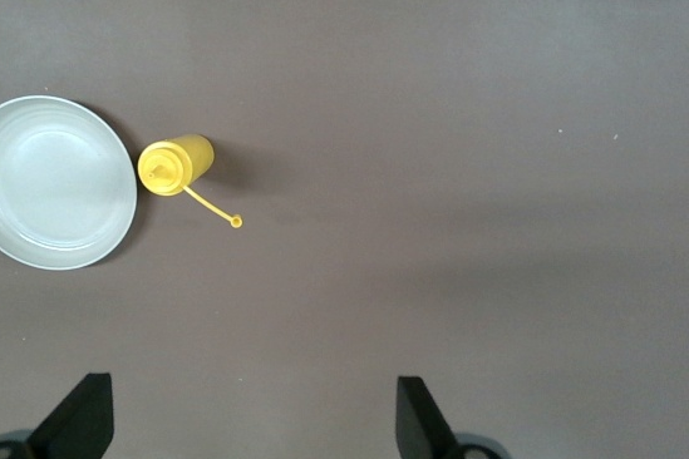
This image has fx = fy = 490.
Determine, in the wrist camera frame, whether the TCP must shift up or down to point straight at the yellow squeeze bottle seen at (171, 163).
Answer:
Up, in its own frame.
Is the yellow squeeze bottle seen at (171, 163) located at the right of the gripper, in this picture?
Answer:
Nope
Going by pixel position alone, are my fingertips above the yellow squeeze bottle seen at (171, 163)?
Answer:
Nope.
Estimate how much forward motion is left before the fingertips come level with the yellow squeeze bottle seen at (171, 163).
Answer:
About 25.8 centimeters.
